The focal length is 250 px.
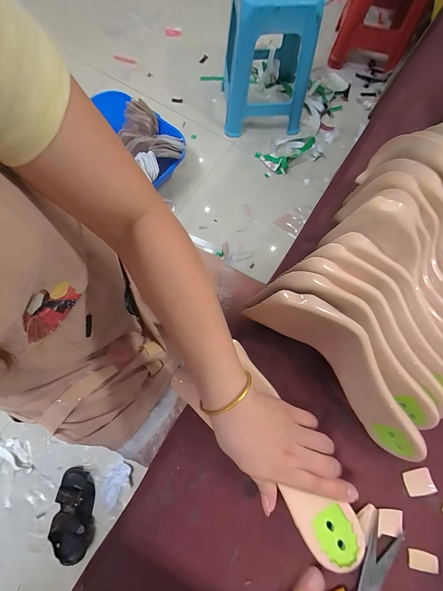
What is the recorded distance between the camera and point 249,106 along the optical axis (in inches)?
45.03

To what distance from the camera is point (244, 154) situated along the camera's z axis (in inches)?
48.36

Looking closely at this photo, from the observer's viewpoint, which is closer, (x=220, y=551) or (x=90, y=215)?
(x=90, y=215)

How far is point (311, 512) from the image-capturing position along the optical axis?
247 mm

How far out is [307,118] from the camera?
1.28m

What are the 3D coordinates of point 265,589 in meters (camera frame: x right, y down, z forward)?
(0.046, 0.306, 0.260)

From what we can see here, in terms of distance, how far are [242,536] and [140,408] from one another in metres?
0.19

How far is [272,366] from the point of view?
32.5 cm

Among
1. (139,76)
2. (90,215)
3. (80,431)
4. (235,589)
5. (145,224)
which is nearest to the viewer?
(90,215)

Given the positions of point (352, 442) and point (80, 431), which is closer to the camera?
point (352, 442)

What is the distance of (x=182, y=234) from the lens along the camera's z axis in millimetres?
256

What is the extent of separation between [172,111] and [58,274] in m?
1.40

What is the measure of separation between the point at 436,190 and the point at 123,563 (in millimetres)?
528

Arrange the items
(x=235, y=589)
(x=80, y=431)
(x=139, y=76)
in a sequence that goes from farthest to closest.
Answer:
(x=139, y=76)
(x=80, y=431)
(x=235, y=589)

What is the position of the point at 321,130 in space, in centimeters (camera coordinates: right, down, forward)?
(50.1, -82.8, 125.6)

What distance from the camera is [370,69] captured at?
1347 millimetres

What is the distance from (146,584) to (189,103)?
165.9 cm

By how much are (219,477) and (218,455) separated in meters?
0.02

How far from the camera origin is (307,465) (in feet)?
0.81

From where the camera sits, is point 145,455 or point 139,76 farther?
point 139,76

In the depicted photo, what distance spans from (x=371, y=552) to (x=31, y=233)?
1.453 ft

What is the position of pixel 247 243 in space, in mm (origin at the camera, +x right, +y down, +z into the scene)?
(117, -231, 1113)

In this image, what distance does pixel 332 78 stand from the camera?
1291mm
